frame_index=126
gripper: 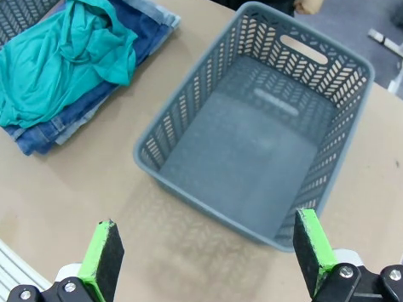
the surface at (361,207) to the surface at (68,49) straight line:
531 millimeters
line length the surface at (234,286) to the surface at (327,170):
210 millimeters
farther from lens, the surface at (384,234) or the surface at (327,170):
the surface at (384,234)
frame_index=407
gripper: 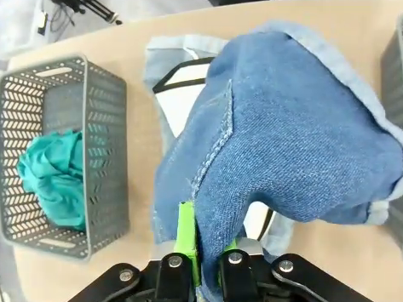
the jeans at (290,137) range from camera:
131 millimeters
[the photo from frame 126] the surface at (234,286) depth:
418 millimeters
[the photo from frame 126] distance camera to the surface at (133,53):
469 millimeters
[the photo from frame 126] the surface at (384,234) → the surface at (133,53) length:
509 millimeters
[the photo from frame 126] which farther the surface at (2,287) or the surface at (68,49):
the surface at (2,287)
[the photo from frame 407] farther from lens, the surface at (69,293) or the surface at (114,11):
the surface at (114,11)
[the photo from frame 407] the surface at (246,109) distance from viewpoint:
135 millimeters
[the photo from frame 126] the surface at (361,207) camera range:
459 millimeters
